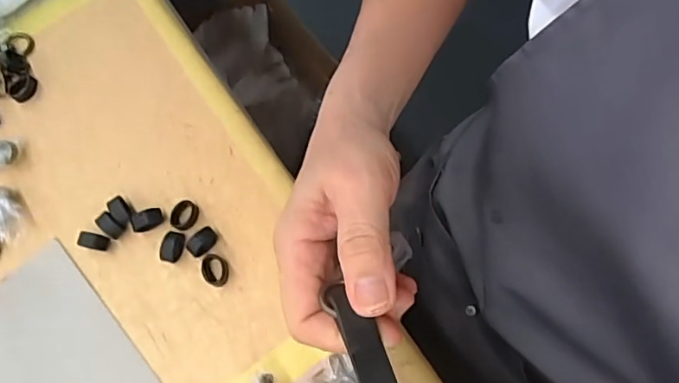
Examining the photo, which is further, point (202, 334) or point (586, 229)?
point (202, 334)

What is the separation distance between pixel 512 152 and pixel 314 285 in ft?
0.435

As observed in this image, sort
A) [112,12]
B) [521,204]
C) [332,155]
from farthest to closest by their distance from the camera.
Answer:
[112,12]
[521,204]
[332,155]

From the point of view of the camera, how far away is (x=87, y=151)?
0.395m

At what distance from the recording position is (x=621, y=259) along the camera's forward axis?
255 millimetres

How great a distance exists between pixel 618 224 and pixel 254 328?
0.717 feet

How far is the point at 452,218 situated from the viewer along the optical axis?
1.423 feet

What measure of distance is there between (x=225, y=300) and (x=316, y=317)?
123 mm

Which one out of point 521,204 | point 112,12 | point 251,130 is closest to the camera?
point 521,204

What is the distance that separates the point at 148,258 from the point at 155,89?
13.6 cm

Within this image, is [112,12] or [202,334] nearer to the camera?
[202,334]

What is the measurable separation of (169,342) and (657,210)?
288mm

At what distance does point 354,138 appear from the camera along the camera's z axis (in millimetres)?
264

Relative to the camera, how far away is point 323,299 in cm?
24.3

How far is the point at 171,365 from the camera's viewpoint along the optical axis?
338mm

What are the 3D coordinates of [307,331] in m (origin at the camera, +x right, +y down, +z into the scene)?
(-0.015, 0.064, 0.240)

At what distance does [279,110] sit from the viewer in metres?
1.039

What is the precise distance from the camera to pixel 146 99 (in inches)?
16.19

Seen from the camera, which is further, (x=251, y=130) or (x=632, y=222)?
(x=251, y=130)

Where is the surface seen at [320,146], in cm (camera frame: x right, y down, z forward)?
(-1.0, -2.4, 27.3)

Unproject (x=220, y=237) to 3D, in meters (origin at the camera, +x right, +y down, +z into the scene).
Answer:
(-0.081, 0.032, 0.359)

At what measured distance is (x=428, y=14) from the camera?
0.353 meters

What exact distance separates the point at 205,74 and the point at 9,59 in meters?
0.158
